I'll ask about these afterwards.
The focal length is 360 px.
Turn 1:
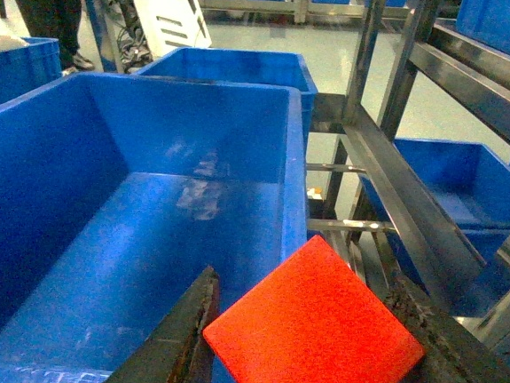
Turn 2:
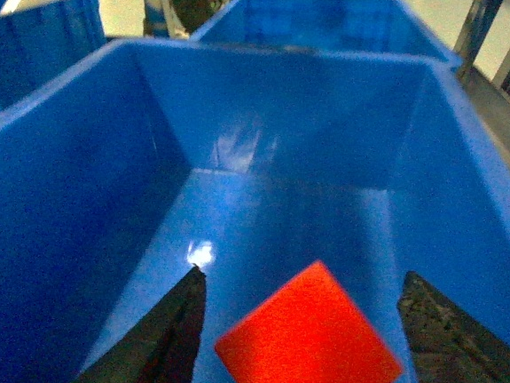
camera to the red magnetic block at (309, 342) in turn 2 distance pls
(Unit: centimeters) 9.8cm
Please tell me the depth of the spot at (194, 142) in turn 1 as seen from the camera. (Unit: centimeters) 60.3cm
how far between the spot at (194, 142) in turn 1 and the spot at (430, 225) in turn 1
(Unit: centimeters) 39.8cm
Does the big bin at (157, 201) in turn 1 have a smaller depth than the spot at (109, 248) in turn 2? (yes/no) no
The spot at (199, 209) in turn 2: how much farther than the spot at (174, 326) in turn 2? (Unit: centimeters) 36.2cm
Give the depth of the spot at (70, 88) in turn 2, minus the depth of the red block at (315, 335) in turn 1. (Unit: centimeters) 24.5cm
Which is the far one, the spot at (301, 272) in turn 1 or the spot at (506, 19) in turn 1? the spot at (506, 19) in turn 1
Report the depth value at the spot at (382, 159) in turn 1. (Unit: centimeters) 76.0cm
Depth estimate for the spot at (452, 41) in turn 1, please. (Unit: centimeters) 72.3cm
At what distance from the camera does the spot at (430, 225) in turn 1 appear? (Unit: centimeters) 52.4cm
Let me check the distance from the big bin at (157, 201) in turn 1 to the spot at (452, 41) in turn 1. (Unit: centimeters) 67.0cm
